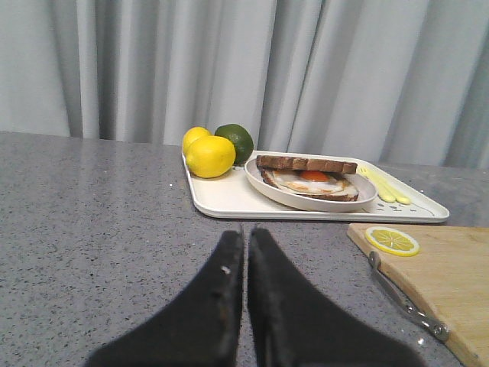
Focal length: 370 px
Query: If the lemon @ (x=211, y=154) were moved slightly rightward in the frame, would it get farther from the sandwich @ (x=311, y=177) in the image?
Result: No
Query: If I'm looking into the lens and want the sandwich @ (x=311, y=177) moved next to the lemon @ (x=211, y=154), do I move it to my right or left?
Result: Right
